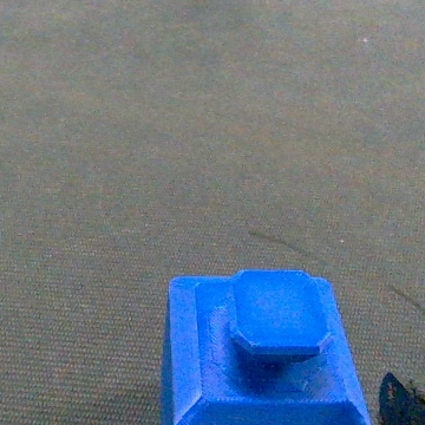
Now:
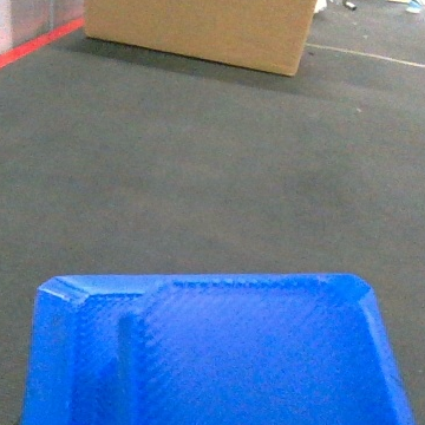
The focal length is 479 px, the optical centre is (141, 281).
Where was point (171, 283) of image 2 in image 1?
moved
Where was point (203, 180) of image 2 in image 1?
[49, 23]
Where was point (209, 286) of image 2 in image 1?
moved
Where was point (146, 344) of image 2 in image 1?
moved
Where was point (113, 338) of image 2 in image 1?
moved
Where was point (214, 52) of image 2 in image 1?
out of view
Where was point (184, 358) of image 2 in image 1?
moved
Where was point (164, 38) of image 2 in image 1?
out of view
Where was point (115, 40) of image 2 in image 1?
out of view
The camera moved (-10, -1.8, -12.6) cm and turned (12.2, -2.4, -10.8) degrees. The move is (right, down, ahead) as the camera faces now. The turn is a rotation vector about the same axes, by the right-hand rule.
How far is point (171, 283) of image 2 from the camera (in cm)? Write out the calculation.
Same point in image 1: it moved, so can't triangulate
Depth: about 7.2 cm
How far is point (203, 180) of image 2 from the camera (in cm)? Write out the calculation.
Same point in image 1: (49, 23)
Lens distortion: small
Without the rotation = (49, 23) rotated by (-12.2, 2.4, 10.8) degrees = (113, 134)
Parallax in x = 113 - 203 = -90 px
Pixels from centre = 113 - 141 = -28 px
Depth = (focal length * move right - pixels from centre * move ahead) / parallax = (479 * (-10) - (-28) * (-12.6)) / (-90) = (-4790 - 352.8) / (-90) = -5142.8 / (-90) = 57.1 cm
